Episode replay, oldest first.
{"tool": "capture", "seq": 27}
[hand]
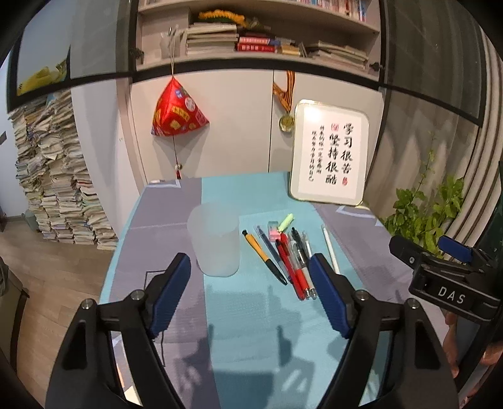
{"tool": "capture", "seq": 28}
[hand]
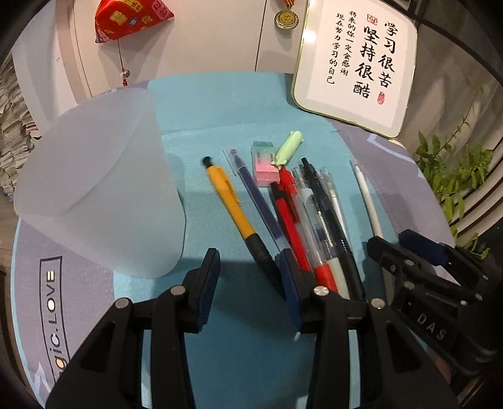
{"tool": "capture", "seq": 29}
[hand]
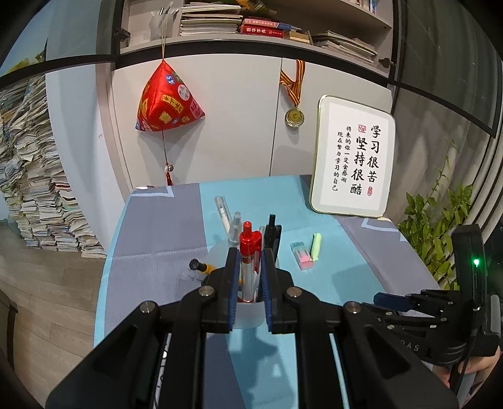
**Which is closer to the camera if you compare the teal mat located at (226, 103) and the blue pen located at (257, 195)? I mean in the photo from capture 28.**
the blue pen

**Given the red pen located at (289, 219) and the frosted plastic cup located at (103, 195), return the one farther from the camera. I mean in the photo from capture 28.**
The red pen is further away.

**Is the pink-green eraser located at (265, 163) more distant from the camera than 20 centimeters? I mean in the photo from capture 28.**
no

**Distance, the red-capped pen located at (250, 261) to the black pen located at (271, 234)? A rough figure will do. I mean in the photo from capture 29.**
Roughly 5 centimeters.

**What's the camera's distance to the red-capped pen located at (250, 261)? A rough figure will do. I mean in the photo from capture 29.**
I'd say 12 centimeters.

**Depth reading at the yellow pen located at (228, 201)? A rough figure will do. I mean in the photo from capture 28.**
14 centimeters, roughly.

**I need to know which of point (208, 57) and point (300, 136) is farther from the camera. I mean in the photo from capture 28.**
Point (208, 57) is the farther one.

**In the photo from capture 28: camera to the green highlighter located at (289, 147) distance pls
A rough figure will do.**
I'd say 17 centimeters.

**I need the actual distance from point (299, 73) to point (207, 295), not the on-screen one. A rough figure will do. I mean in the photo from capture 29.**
It's about 63 centimeters.

